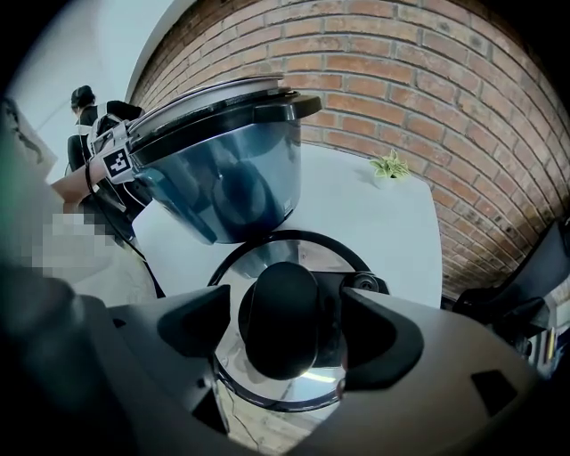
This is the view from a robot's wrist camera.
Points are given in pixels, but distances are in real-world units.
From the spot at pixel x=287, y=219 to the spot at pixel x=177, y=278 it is 23.2 cm.
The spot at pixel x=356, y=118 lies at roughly 30.9 cm from the camera.
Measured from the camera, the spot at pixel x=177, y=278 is 19.5 cm away.
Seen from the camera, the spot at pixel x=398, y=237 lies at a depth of 21.2 cm.
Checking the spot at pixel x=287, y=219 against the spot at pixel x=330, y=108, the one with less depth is the spot at pixel x=287, y=219.
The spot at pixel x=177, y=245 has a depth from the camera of 23.6 cm.
